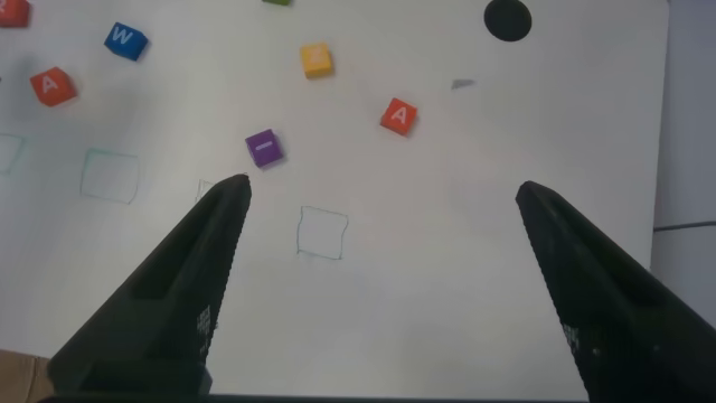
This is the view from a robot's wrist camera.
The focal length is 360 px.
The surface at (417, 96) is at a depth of 41 centimeters.
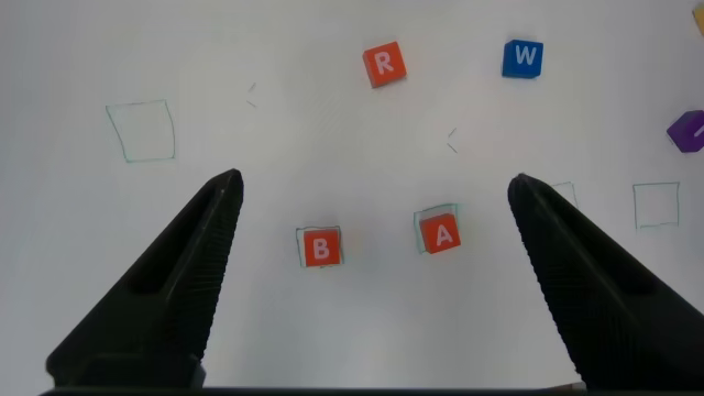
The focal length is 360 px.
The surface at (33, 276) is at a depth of 30 centimeters.
